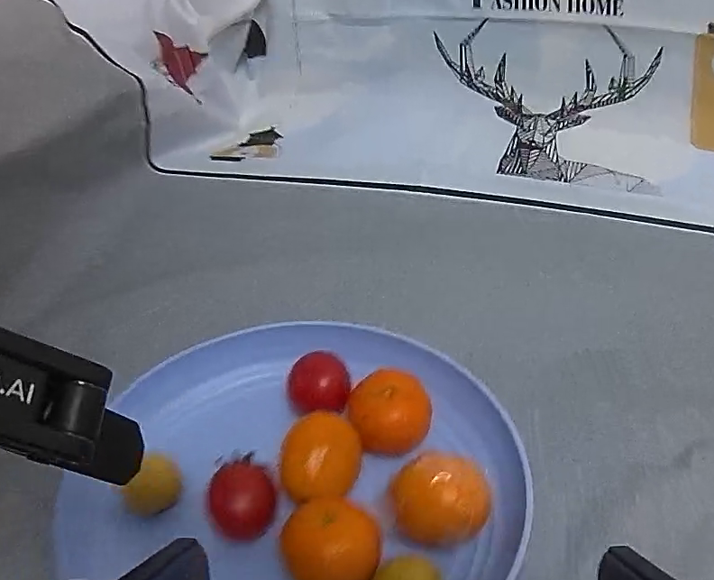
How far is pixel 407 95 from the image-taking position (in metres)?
0.580

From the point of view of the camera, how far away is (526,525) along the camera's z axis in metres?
0.230

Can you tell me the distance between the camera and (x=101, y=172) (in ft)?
1.557

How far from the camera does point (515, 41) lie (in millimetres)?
531

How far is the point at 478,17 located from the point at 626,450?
396 millimetres

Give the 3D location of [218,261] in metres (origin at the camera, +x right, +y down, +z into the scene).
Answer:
(-0.088, -0.020, 0.425)

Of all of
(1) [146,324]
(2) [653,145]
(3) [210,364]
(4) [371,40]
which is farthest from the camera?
(4) [371,40]

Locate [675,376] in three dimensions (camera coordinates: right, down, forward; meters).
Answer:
(0.161, 0.040, 0.314)

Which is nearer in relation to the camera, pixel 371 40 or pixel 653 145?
pixel 653 145

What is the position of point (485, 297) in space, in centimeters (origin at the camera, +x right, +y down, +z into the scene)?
(7.2, 0.3, 37.5)

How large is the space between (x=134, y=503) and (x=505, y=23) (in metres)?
0.462

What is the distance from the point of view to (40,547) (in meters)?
0.262

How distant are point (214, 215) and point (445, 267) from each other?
17.5cm

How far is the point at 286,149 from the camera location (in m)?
0.549

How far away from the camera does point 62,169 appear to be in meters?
0.434

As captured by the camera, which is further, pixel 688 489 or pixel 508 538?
pixel 688 489

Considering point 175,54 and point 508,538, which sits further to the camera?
point 175,54

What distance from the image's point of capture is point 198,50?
21.84 inches

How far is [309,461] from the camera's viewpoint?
261 millimetres

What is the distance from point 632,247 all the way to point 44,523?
36.6 centimetres

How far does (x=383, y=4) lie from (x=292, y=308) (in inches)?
12.66

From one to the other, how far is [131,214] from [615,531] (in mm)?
393

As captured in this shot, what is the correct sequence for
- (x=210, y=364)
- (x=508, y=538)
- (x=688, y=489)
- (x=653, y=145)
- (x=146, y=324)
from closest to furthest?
(x=508, y=538)
(x=688, y=489)
(x=210, y=364)
(x=146, y=324)
(x=653, y=145)
